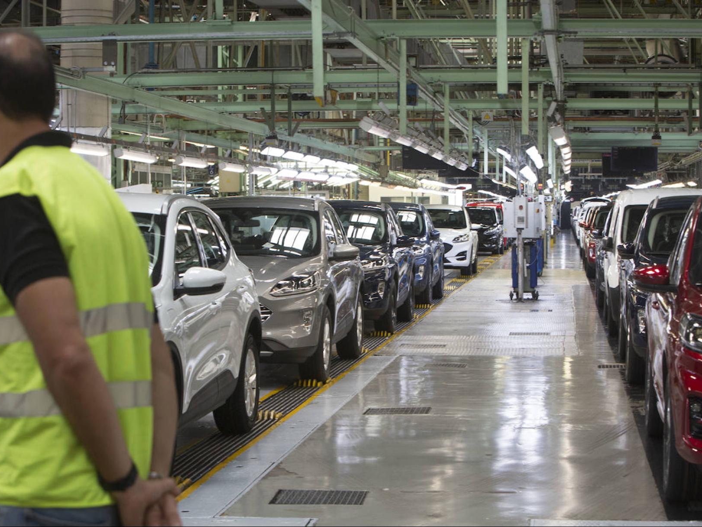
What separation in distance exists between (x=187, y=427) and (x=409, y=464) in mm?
1973

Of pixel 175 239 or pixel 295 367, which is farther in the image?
pixel 295 367

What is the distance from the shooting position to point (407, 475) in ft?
21.7

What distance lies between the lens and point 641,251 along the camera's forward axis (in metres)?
10.2

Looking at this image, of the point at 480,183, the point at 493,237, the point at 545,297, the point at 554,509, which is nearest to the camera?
the point at 554,509

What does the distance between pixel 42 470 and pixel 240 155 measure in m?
39.2

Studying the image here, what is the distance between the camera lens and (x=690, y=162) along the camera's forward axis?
49.0 meters

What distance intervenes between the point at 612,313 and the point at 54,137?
11.9 meters

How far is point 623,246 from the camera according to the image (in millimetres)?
10036

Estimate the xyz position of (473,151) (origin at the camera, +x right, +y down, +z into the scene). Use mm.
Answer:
(5387, -4923, 47219)

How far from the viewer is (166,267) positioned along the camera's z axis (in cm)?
632

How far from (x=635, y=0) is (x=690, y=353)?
16058 mm

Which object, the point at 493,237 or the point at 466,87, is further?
the point at 493,237

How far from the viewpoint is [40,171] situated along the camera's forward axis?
6.39 feet

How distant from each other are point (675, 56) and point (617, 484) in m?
22.6

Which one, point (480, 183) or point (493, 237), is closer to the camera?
point (493, 237)

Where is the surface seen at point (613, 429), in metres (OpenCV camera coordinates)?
(1.95, 1.23, 7.99)

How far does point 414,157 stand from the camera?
3706cm

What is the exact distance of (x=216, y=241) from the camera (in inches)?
296

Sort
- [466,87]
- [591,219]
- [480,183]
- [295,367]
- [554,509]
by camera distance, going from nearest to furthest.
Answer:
[554,509]
[295,367]
[466,87]
[591,219]
[480,183]

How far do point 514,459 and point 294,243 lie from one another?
4.06 meters

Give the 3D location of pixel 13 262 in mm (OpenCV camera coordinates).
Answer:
(-587, -1, 1866)

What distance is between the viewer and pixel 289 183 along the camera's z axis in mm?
48816
